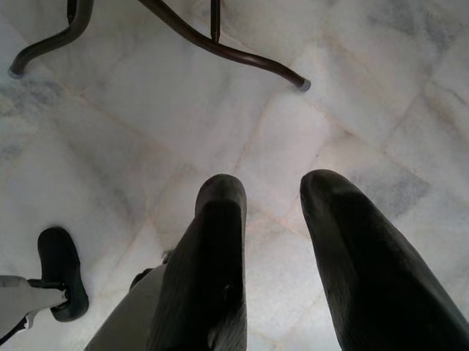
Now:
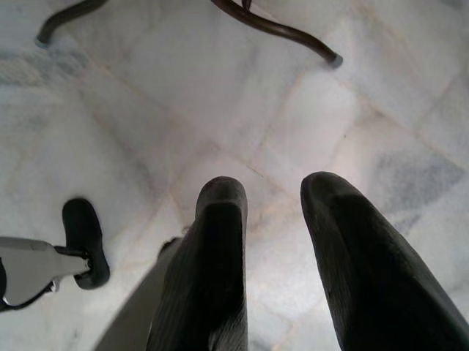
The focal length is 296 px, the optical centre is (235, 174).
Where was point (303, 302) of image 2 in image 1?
[284, 321]
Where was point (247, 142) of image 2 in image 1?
[223, 165]
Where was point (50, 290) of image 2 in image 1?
[23, 327]
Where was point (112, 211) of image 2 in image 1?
[90, 239]
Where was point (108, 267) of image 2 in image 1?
[87, 296]
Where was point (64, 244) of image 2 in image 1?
[39, 277]
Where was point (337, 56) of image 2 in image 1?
[305, 81]
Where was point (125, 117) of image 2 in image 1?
[101, 144]
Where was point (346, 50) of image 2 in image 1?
[313, 74]
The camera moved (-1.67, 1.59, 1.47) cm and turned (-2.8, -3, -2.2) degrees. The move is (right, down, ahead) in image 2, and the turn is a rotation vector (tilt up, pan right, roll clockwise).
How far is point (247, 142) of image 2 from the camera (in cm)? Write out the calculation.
Same point in image 1: (223, 165)
Lens distortion: small
Without the rotation = (223, 165) rotated by (2.8, 3, 2.2) degrees = (239, 150)
Disparity in x = 239 - 247 = -8 px, too small to triangulate
Depth by eye ≈ 64.2 cm
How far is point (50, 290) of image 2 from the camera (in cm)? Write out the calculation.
Same point in image 1: (23, 327)
Lens distortion: small
Without the rotation = (23, 327) rotated by (2.8, 3, 2.2) degrees = (45, 297)
Disparity in y = 297 - 290 = 7 px, too small to triangulate
Depth by eye ≈ 46.1 cm
